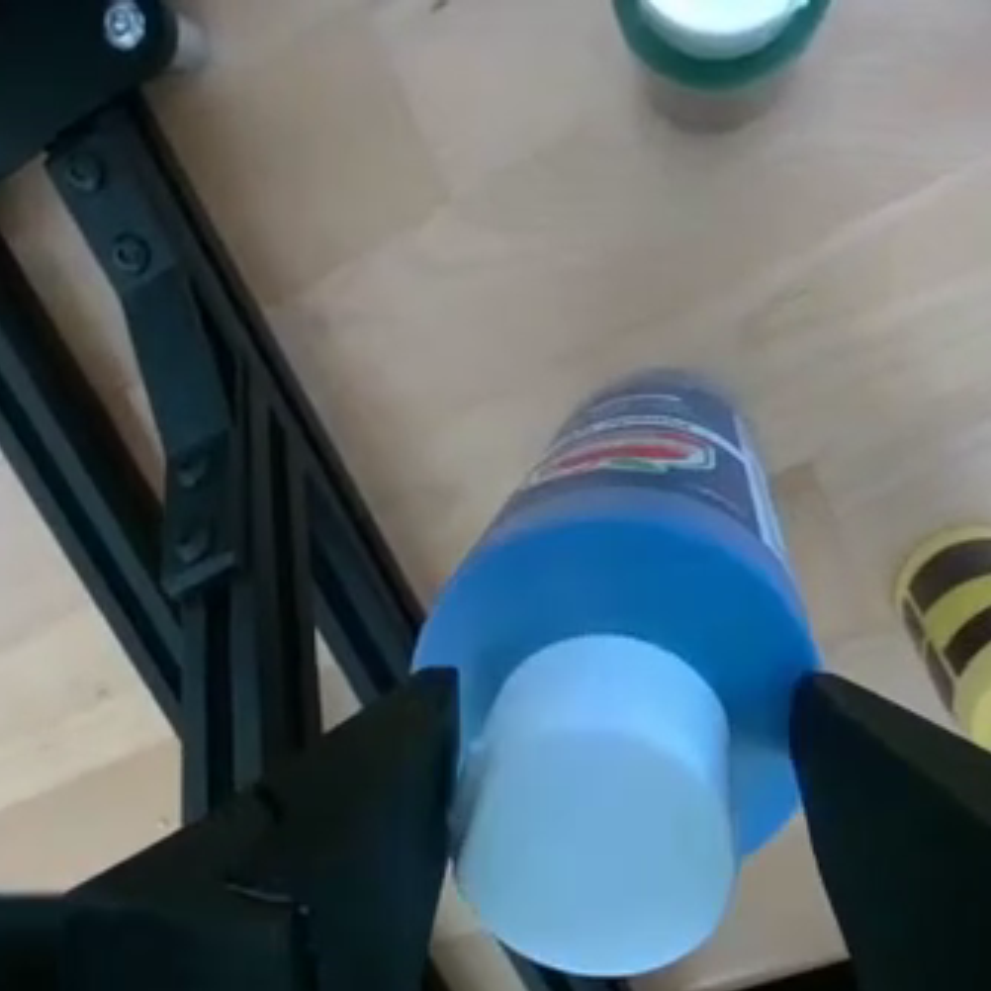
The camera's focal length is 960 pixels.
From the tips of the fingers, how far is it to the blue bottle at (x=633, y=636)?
Around 9 millimetres, I'd say.
